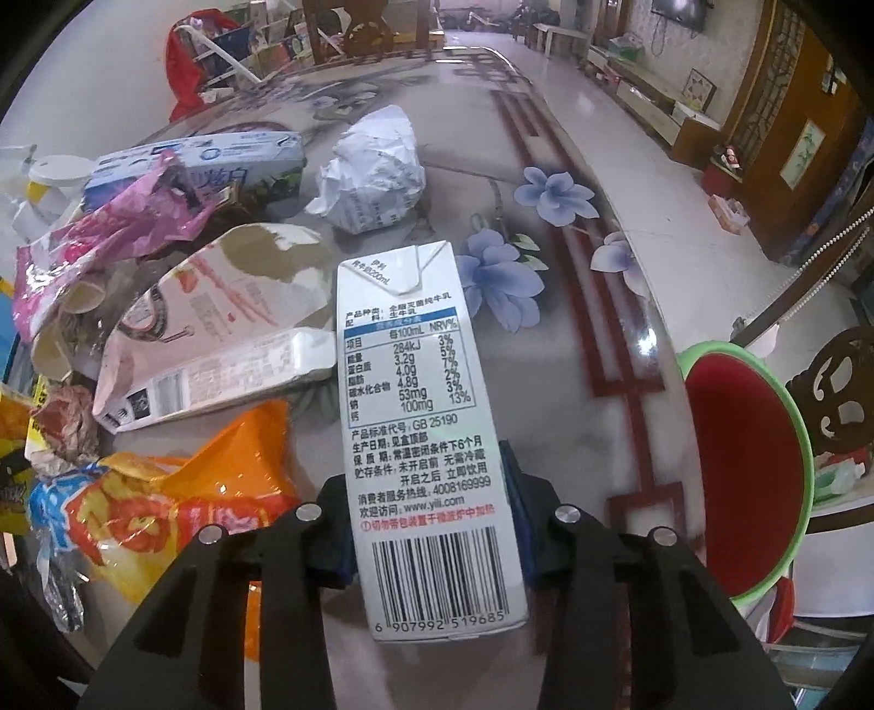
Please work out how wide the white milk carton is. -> 0.036 m.
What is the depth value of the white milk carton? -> 0.079 m.
